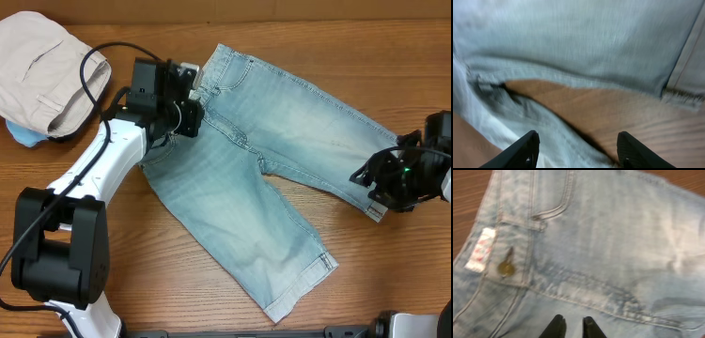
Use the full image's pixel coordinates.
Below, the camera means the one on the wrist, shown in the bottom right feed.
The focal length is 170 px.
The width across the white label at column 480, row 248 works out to 0.017m.
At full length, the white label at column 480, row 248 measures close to 0.054m.
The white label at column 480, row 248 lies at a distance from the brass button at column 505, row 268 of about 0.036m.
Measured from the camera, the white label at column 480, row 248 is 0.188m away.
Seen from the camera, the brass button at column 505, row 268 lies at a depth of 0.190m.
